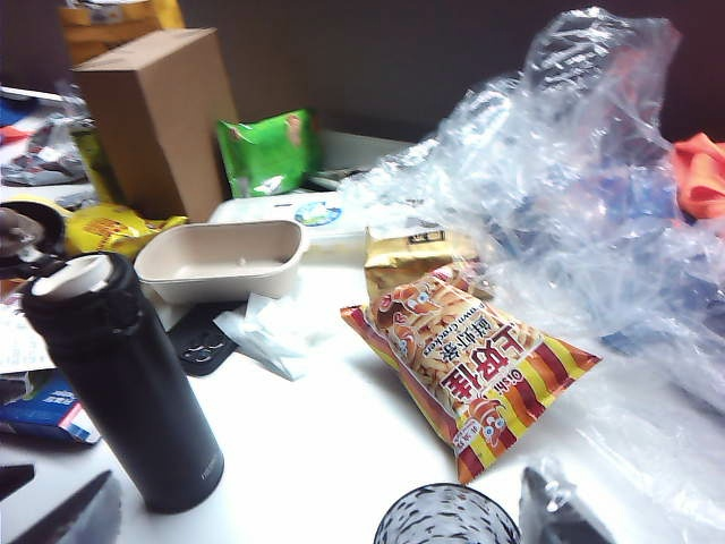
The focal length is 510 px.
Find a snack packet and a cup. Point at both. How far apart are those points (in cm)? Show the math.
Snack packet: at (479, 371), depth ≈ 39.8 cm
Cup: at (438, 512), depth ≈ 29.9 cm
Difference in the image plane ≈ 7.7 cm
Depth difference = 39.8 − 29.9 = 9.9 cm
Total distance = √(difference in the image plane² + depth difference²) = √(7.7² + 9.9²) = 12.5 cm
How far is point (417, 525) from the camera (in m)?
0.30
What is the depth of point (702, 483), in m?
0.36
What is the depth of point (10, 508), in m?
0.41
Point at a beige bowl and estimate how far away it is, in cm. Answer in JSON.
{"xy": [202, 261], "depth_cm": 63.8}
